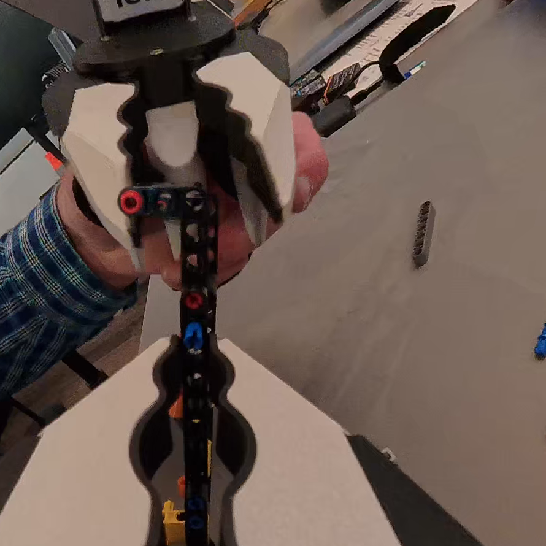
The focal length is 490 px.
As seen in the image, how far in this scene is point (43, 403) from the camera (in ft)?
7.46

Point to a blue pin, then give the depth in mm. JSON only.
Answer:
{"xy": [545, 339], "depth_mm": 238}

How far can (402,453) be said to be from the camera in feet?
0.76

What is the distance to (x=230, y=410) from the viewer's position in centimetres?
9.8

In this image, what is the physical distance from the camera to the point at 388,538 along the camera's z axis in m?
0.07

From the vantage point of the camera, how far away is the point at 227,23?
244mm

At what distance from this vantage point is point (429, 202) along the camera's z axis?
384 millimetres

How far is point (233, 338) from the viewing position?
0.39 meters
